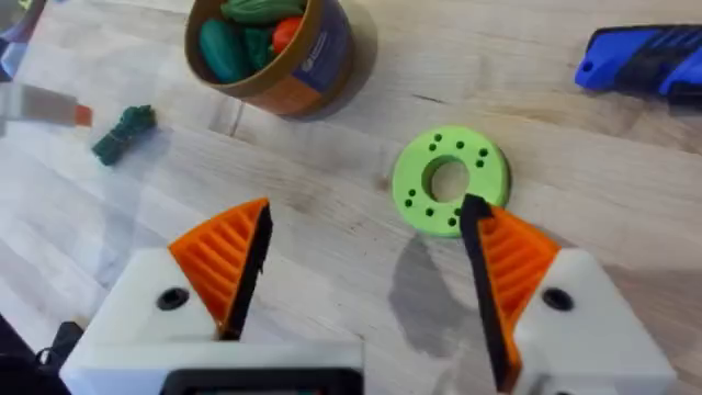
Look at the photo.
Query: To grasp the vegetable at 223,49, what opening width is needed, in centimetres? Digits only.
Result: 3.5
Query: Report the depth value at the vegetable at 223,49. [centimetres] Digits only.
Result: 33.9
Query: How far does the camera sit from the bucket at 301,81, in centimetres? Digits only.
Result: 34.1
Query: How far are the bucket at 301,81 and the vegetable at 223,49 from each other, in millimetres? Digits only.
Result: 71
